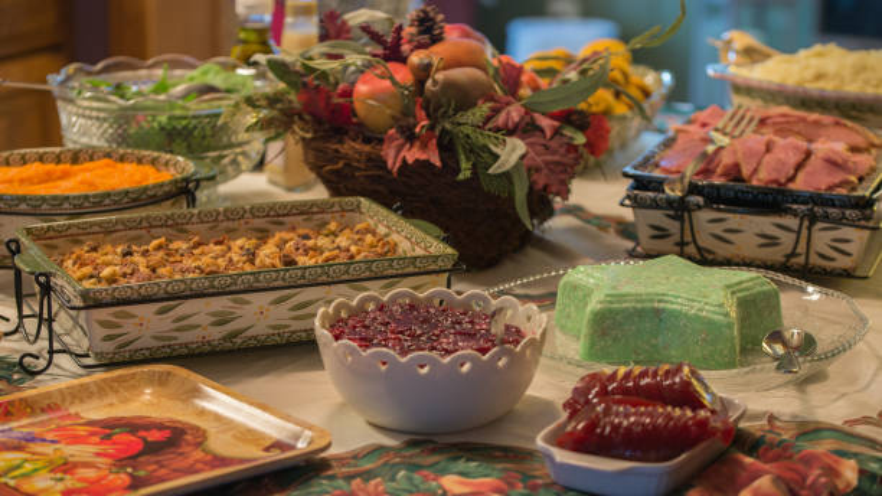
(1) So how far away from us is the decorative ceramic baking dish at 224,293 in this picture (feet)? Reply in plain English.
Solution: 4.1 ft.
(2) Is the sliced ham on platter at 778,152 nearer to the point the photo was taken from than the ceramic serving bowl at 428,372?
Solution: no
(3) Depth to the wicker basket at 427,196, please. Report lengths in feet. Reply in plain English.
Solution: Approximately 4.8 ft.
